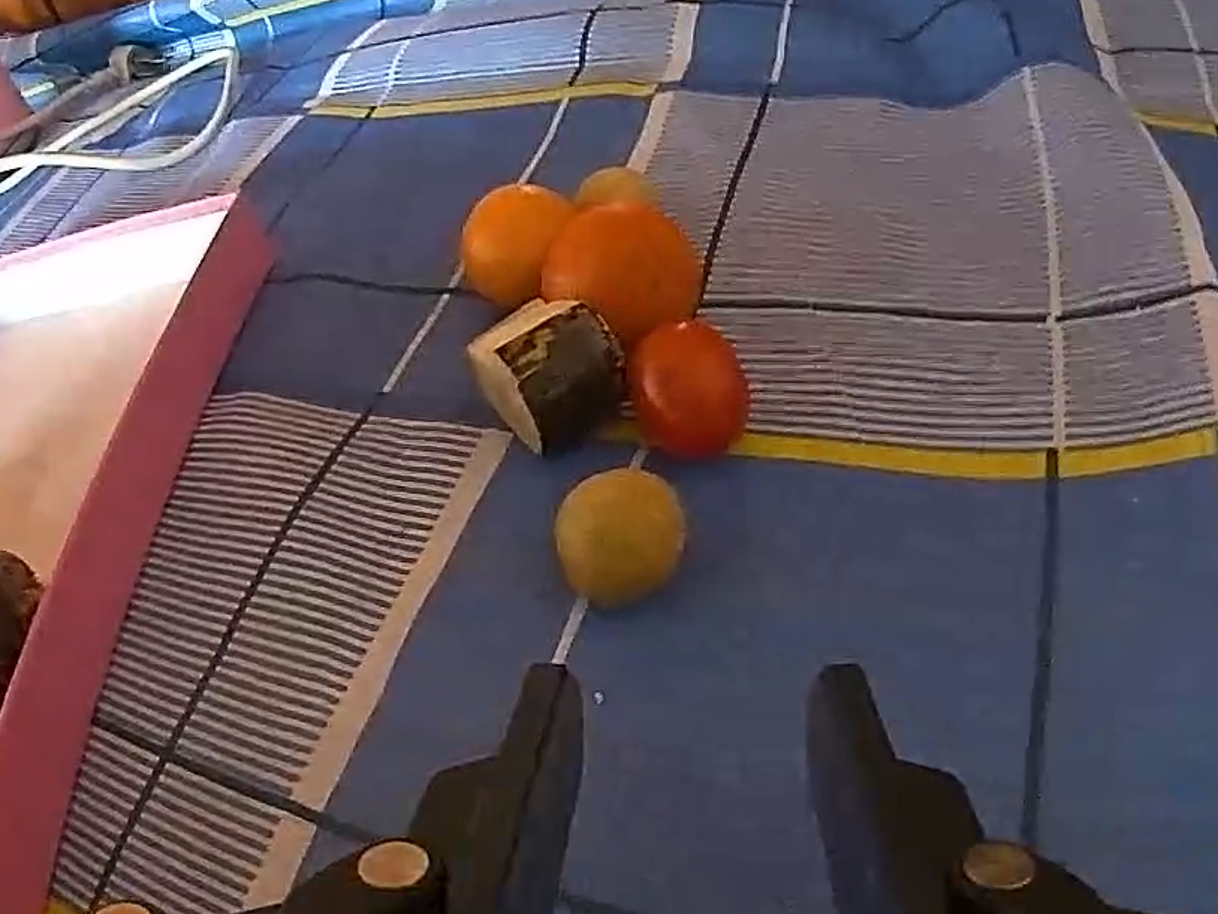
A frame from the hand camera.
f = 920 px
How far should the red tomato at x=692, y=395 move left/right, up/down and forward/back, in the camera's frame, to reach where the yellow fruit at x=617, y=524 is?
left by 14 millimeters, then down by 26 millimeters, then back by 20 millimeters
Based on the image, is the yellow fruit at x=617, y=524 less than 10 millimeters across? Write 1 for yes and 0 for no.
0
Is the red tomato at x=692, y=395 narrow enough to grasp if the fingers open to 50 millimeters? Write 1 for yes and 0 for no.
1
